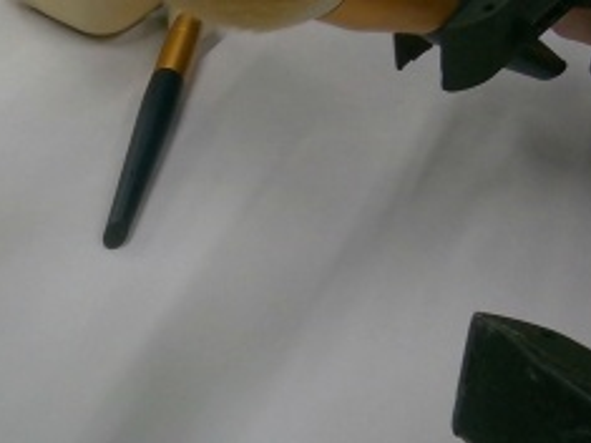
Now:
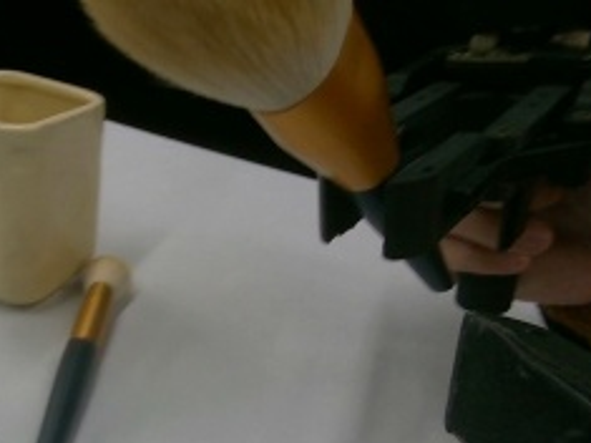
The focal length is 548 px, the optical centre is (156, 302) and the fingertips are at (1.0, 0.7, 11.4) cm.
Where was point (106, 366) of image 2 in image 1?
[192, 105]
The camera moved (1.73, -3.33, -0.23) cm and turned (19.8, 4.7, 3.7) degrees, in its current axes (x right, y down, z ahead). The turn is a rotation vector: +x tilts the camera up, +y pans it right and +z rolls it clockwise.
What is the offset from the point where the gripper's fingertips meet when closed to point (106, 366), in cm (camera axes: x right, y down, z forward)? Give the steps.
In image 1: (192, 105)
Lens distortion: small
With the camera's turn undone = (192, 105) rotated by (-19.8, -4.7, -3.7) degrees = (140, 302)
Disparity in y = 302 - 366 = -64 px
Pixels from centre = 302 - 302 = 0 px
Depth = (focal length × move down - pixels from centre × move ahead) / disparity = (548 × (-3.33) - 0 × (-0.23)) / (-64) = (-1824.84 - 0) / (-64) = -1824.84 / (-64) = 28.5 cm
Right of the camera = (x - centre x) × depth / focal length = (106 - 156) × 28.5 / 548 = -2.6 cm
Down from the camera = (y - centre y) × depth / focal length = (366 - 302) × 28.5 / 548 = 3.3 cm
Offset = (right, down, depth) - fingertips = (-2.6, 3.3, 28.5) - (1.0, 0.7, 11.4) = (-3.6, 2.6, 17.1) cm
Between the fingers? no
